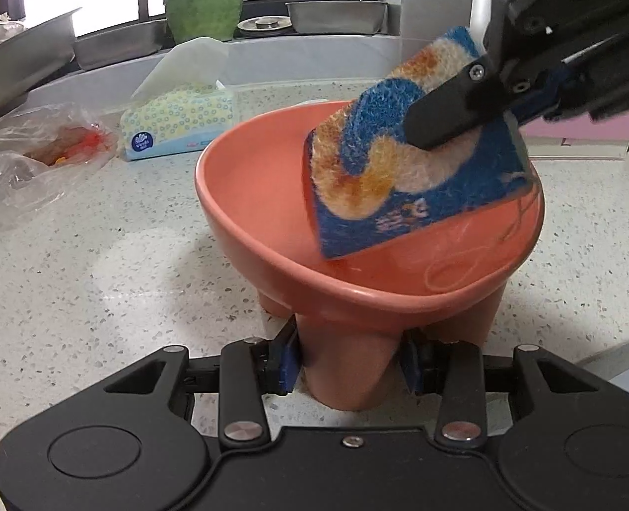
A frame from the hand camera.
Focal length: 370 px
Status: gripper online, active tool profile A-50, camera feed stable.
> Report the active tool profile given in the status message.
Profile A-50
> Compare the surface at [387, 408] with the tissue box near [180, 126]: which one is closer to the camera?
The surface at [387, 408]
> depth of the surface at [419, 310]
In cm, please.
~8.7 cm
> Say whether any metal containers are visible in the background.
Yes, there are metal containers in the background.
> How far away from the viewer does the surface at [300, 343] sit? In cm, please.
~12.4 cm
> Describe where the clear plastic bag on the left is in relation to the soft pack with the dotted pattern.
The clear plastic bag is to the left of the soft pack.
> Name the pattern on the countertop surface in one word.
Speckled
